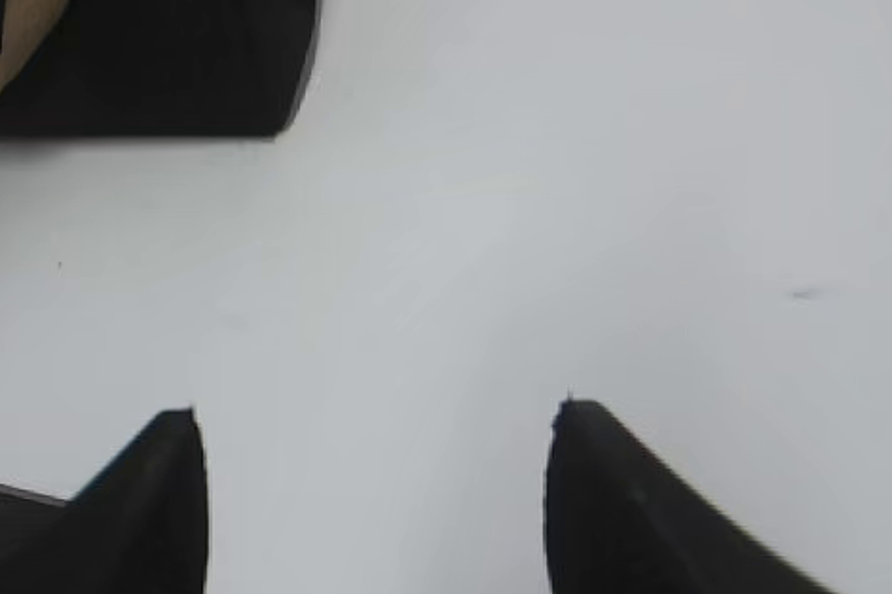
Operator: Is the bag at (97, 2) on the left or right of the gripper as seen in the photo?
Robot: left
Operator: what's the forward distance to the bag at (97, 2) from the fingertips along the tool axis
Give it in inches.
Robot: 12.2 in
